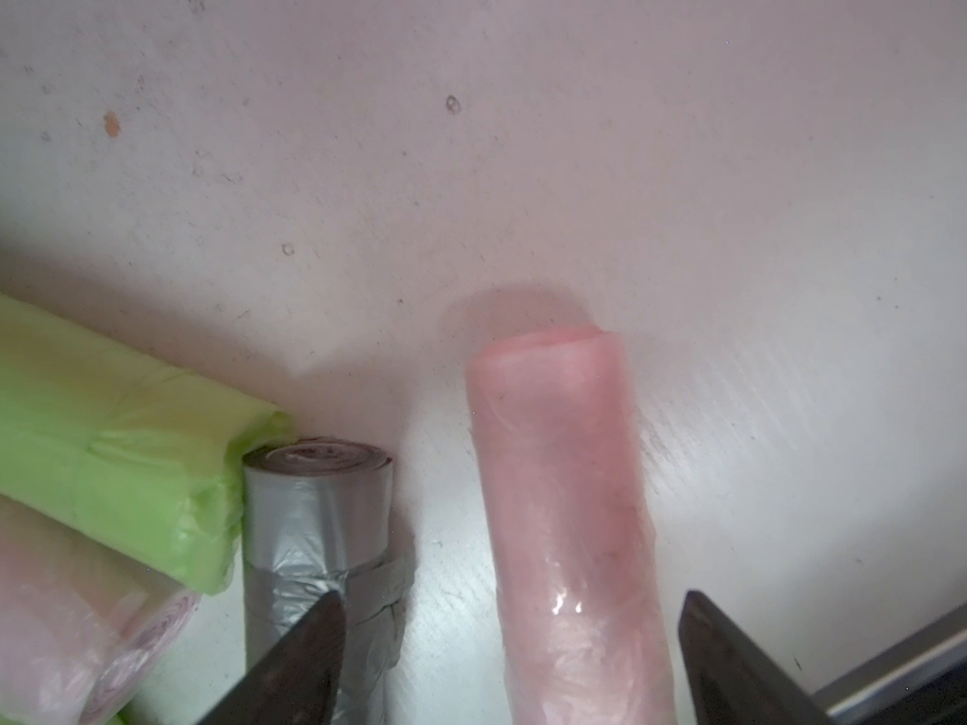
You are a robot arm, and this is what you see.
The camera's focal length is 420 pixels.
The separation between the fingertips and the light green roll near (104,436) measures 12.9 centimetres.
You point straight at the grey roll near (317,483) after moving 6.1 centimetres to the left and 0.2 centimetres up.
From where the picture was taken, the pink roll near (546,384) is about 12.1 centimetres away.
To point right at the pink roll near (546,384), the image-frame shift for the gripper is up.
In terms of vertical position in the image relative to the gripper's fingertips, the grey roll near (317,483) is further up.
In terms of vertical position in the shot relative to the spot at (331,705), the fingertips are further up.
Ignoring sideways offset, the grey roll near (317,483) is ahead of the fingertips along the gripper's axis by 3.9 centimetres.
